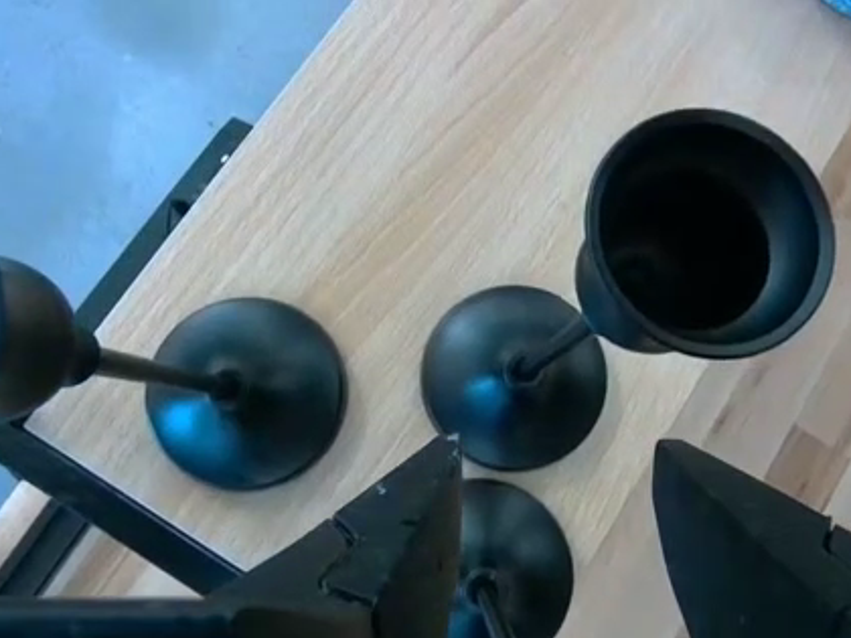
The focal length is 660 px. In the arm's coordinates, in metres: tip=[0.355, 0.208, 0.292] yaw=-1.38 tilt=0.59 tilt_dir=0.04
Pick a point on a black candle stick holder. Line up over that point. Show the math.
Black candle stick holder: pixel (3, 333)
Going straight down, the gripper lands at: (496, 503)
Gap right in the picture ~ -0.071 m
Gap up in the picture ~ 0.015 m
Picture right, in the arm's axes = (cos(yaw), sin(yaw)) = (cos(-1.38), sin(-1.38)) = (0.190, -0.982)
Picture up, in the arm's axes = (-sin(yaw), cos(yaw)) = (0.982, 0.190)
Move = gap right * picture right + gap up * picture up = -0.071 * (0.190, -0.982) + 0.015 * (0.982, 0.190) = (0.001, 0.073) m
Goal = tip + move = (0.355, 0.208) + (0.001, 0.073) = (0.356, 0.281) m
Length of the move = sqrt(0.001**2 + 0.073**2) = 0.073 m
Lined up before the move (within 0.02 m)? 0.073 >= 0.02, so no
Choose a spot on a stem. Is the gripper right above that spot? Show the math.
Stem: pixel (533, 361)
Going straight down, the gripper lands at: (496, 503)
Gap right in the picture ~ 0.008 m
Gap up in the picture ~ 0.043 m
Picture right, in the arm's axes = (cos(yaw), sin(yaw)) = (cos(-1.38), sin(-1.38)) = (0.190, -0.982)
Picture up, in the arm's axes = (-sin(yaw), cos(yaw)) = (0.982, 0.190)
Move = gap right * picture right + gap up * picture up = 0.008 * (0.190, -0.982) + 0.043 * (0.982, 0.190) = (0.044, 0.000) m
Goal = tip + move = (0.355, 0.208) + (0.044, 0.000) = (0.399, 0.208) m
Length of the move = sqrt(0.044**2 + 0.000**2) = 0.044 m
Lined up (within 0.02 m)? 0.044 >= 0.02, so no
